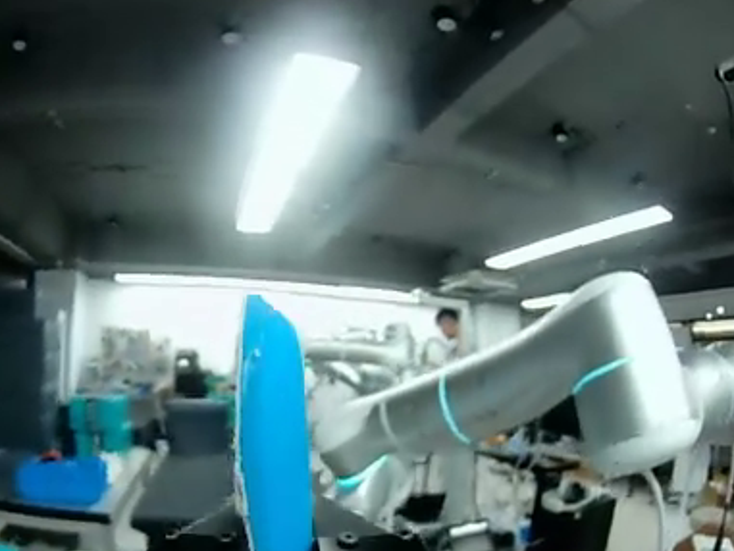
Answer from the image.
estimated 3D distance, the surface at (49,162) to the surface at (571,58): 427 centimetres
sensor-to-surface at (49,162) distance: 288 centimetres
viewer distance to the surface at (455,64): 218 centimetres
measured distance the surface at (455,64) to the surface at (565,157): 151 centimetres
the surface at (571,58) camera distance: 208 centimetres
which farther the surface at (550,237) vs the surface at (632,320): the surface at (550,237)
